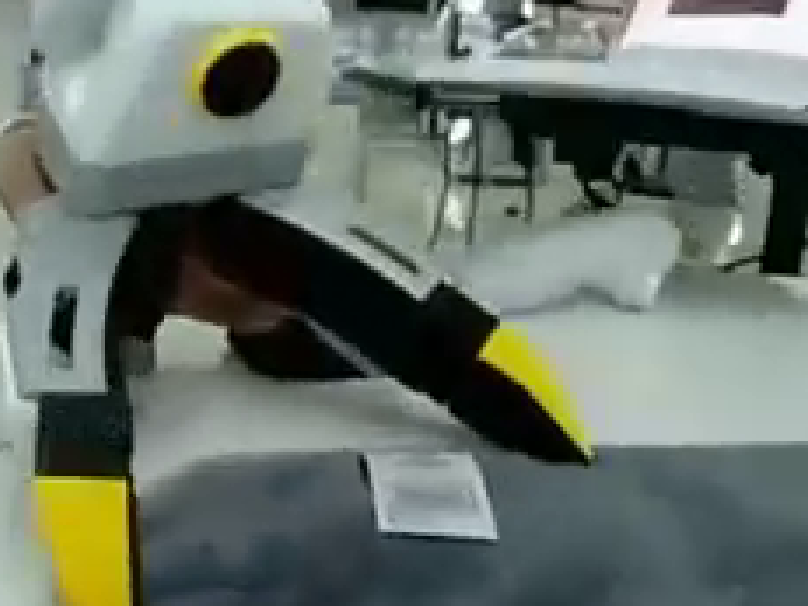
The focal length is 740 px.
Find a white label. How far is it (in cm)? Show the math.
Pixel: (428, 492)
Edges: (372, 497), (487, 497)
Apparent size = 487 - 372 = 115 px
True size ~ 3.2 cm
Distance = focal length * true size / apparent size = 740 * 3.2 / 115 = 20.6 cm
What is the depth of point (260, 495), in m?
0.200
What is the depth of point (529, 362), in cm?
23.4
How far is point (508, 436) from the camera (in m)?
0.234
